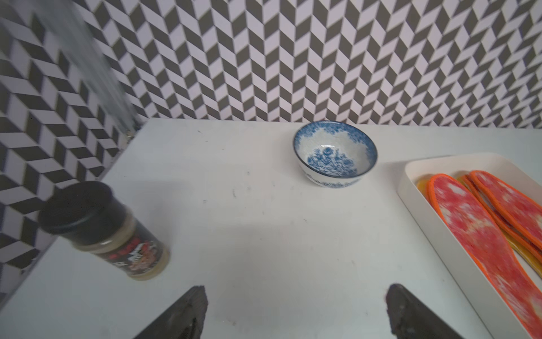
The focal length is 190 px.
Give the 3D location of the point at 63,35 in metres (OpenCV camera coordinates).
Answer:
(-0.324, -0.196, 0.279)

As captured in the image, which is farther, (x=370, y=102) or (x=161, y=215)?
(x=370, y=102)

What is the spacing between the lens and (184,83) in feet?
1.213

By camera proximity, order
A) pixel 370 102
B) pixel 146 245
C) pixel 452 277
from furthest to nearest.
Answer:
pixel 370 102 > pixel 452 277 > pixel 146 245

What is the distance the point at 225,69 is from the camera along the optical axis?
1.174 ft

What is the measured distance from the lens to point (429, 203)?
0.886ft

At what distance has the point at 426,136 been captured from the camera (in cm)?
41.0

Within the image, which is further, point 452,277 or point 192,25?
point 192,25

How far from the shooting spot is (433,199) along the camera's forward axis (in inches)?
10.45

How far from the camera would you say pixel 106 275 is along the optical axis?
21.6 centimetres

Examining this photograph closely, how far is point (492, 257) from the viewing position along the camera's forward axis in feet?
0.720

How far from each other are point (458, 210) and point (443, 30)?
302 millimetres

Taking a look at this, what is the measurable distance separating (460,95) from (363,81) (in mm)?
225

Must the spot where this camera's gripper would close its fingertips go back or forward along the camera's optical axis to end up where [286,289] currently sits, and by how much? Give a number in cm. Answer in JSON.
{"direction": "forward", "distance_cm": 11.7}

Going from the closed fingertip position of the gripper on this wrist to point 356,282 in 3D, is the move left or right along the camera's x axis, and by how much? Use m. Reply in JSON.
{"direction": "right", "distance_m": 0.083}

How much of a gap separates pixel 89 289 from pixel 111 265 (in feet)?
0.084

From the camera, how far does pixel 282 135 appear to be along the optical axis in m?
0.400

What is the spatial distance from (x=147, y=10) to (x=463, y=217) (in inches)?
21.29

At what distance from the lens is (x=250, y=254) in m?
0.234

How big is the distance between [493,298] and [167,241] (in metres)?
0.365

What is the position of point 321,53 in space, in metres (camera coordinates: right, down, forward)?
(0.070, -0.217, 0.351)

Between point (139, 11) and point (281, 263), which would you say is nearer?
point (281, 263)

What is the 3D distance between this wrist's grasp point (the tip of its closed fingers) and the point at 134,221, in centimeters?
15.6

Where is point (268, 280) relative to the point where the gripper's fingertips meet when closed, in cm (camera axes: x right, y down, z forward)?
(-1.8, 5.9, 12.2)

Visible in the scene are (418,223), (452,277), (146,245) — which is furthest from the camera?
(418,223)

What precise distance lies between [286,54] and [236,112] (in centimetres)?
14.6

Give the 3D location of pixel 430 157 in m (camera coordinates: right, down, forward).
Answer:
(0.280, -0.038, 0.364)
